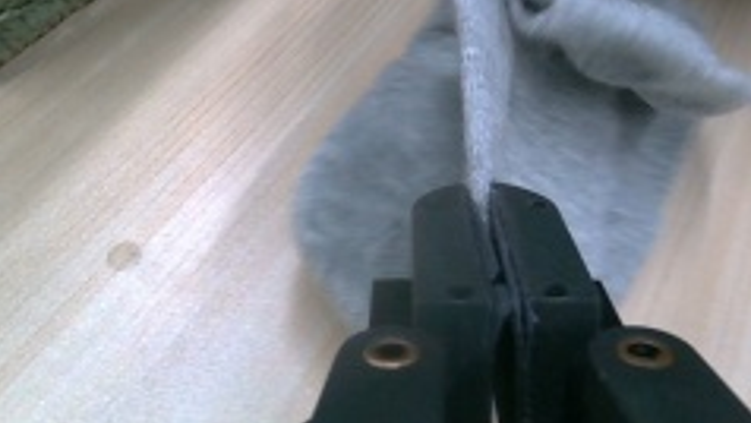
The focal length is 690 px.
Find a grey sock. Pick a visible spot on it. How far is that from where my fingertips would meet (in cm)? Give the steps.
Where the fingertips would meet: pixel (472, 244), depth ≈ 11.4 cm
Grey sock: pixel (550, 86), depth ≈ 17.2 cm
Forward = object depth - fingertip depth = 17.2 - 11.4 = 5.8 cm
Right of the fingertips ≈ 2.5 cm
Down from the fingertips ≈ -3.6 cm
Straight-line distance = √(forward² + right² + down²) = √(5.8² + 2.5² + (-3.6)²) = 7.3 cm
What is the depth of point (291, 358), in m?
0.131
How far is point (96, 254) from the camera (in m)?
0.132
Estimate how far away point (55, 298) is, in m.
0.126
